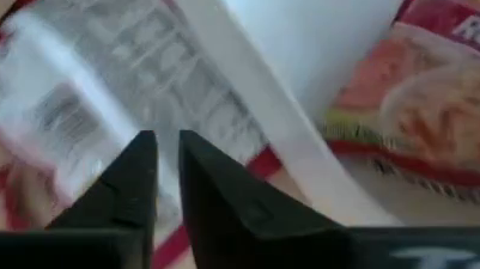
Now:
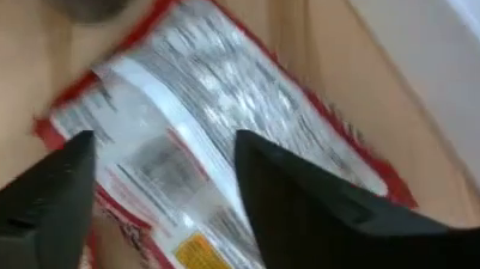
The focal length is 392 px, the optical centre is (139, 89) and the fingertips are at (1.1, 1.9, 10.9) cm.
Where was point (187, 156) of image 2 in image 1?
[84, 105]
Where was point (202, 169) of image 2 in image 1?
[98, 116]
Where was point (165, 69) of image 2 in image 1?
[66, 23]
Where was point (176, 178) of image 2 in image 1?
[75, 126]
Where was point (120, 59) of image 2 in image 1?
[25, 14]
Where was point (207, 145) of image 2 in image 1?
[103, 93]
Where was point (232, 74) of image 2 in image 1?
[128, 25]
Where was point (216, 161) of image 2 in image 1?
[111, 107]
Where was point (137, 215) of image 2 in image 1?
[40, 161]
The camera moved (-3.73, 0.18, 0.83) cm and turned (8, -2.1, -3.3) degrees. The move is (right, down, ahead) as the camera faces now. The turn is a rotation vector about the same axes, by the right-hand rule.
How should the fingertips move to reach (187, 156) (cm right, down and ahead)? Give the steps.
In image 1: (84, 105)
Lens distortion: small
Without the rotation = (84, 105) rotated by (-8, 2.1, 3.3) degrees = (95, 157)
Shift in x = 95 - 187 = -92 px
Pixels from centre = 95 - 139 = -44 px
Depth = (focal length * move right - pixels from centre * move ahead) / shift = (392 * (-3.73) - (-44) * 0.83) / (-92) = (-1462.16 - (-36.52)) / (-92) = -1425.64 / (-92) = 15.5 cm
Right of the camera = (x - centre x) * depth / focal length = (187 - 139) * 15.5 / 392 = 1.9 cm
Down from the camera = (y - centre y) * depth / focal length = (156 - 89) * 15.5 / 392 = 2.6 cm
Offset = (right, down, depth) - fingertips = (1.9, 2.6, 15.5) - (1.1, 1.9, 10.9) = (0.8, 0.7, 4.6) cm
Between the fingers? no
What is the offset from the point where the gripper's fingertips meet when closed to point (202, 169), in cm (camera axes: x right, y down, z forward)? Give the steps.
In image 1: (98, 116)
Lens distortion: small
Without the rotation = (98, 116) rotated by (-8, 2.1, 3.3) degrees = (109, 170)
Shift in x = 109 - 202 = -93 px
Pixels from centre = 109 - 139 = -30 px
Depth = (focal length * move right - pixels from centre * move ahead) / shift = (392 * (-3.73) - (-30) * 0.83) / (-93) = (-1462.16 - (-24.9)) / (-93) = -1437.26 / (-93) = 15.5 cm
Right of the camera = (x - centre x) * depth / focal length = (202 - 139) * 15.5 / 392 = 2.5 cm
Down from the camera = (y - centre y) * depth / focal length = (169 - 89) * 15.5 / 392 = 3.2 cm
Offset = (right, down, depth) - fingertips = (2.5, 3.2, 15.5) - (1.1, 1.9, 10.9) = (1.4, 1.3, 4.6) cm
Between the fingers? no
